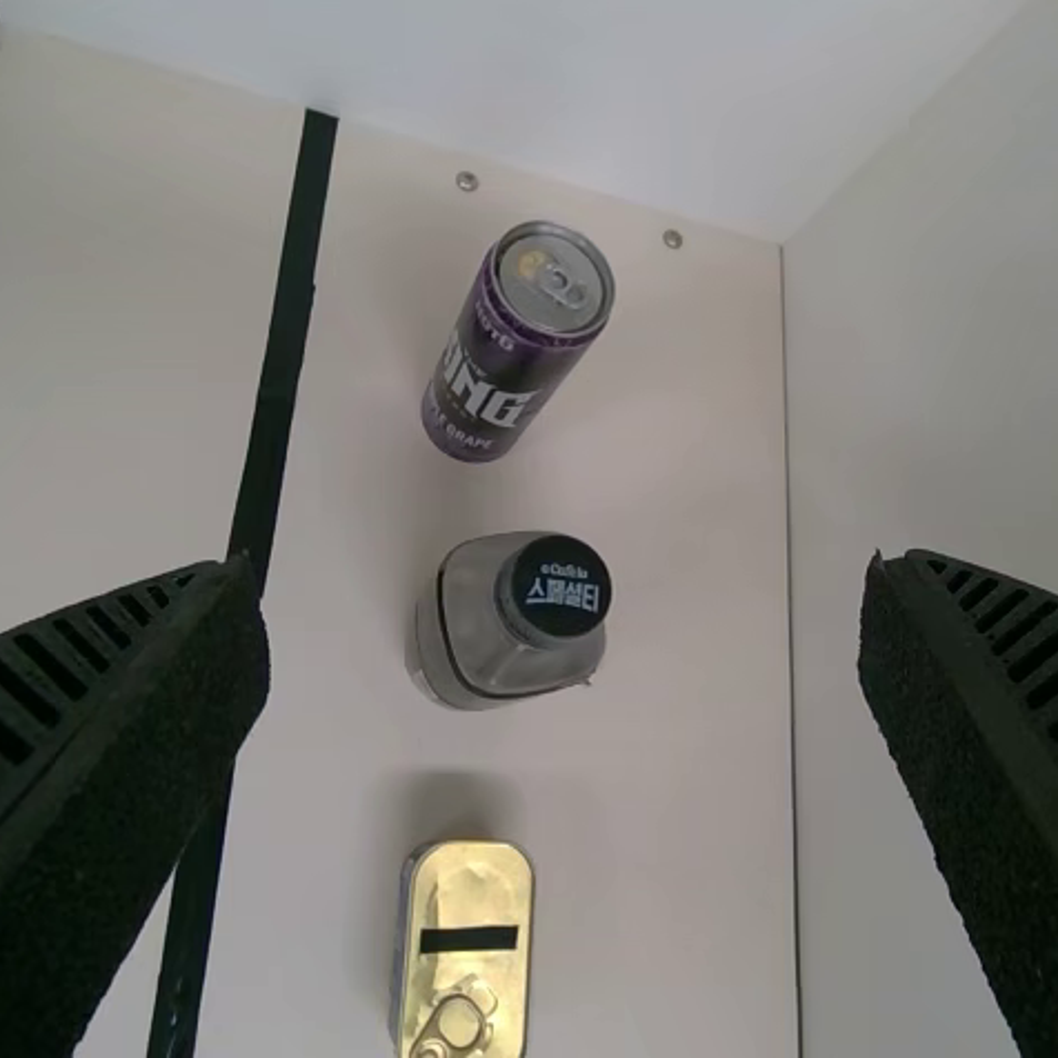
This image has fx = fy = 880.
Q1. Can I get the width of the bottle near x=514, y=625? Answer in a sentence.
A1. The true width of the bottle near x=514, y=625 is 6.6 cm.

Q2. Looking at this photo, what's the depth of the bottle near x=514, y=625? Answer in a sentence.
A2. The estimated depth of the bottle near x=514, y=625 from the camera is 31.4 cm.

